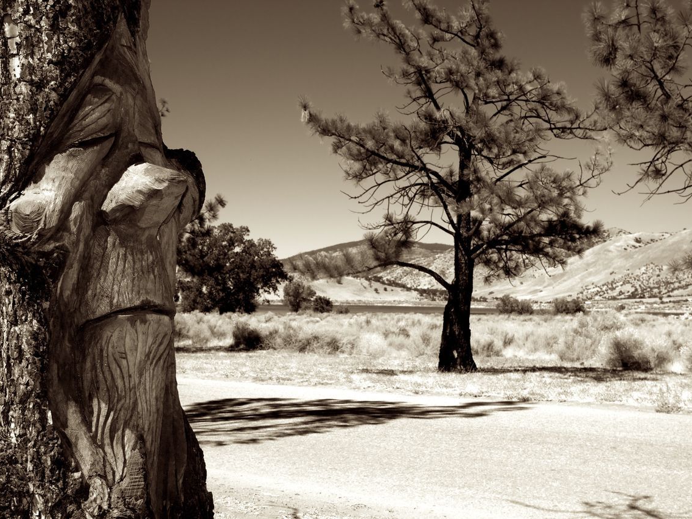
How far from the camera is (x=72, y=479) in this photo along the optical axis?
2501 millimetres

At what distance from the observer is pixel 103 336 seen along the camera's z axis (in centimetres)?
254

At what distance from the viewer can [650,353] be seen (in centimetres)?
1433

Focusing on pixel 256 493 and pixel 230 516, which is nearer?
pixel 230 516

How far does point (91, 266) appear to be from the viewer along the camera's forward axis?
255cm

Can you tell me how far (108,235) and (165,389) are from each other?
671 mm

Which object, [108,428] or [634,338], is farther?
[634,338]

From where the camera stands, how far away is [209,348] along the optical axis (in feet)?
68.4

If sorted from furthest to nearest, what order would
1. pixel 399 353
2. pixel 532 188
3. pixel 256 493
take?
pixel 399 353 → pixel 532 188 → pixel 256 493

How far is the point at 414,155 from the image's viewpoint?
12.9 metres

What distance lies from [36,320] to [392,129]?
10719 mm

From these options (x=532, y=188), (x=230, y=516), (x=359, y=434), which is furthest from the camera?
(x=532, y=188)

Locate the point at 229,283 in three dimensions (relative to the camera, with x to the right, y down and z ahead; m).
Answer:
(-6.75, 1.37, 38.64)

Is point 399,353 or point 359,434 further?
point 399,353

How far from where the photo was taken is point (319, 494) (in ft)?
15.7

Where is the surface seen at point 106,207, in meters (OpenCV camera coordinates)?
(-0.91, -0.20, 2.56)

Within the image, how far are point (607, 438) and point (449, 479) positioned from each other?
2.35m

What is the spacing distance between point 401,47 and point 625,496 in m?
10.5

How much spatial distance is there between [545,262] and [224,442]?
865 cm

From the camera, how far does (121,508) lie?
8.19 ft

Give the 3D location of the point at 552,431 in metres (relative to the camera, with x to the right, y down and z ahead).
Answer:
(2.22, 1.84, 7.11)

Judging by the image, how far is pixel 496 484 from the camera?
5080 mm

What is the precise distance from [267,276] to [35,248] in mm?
36257
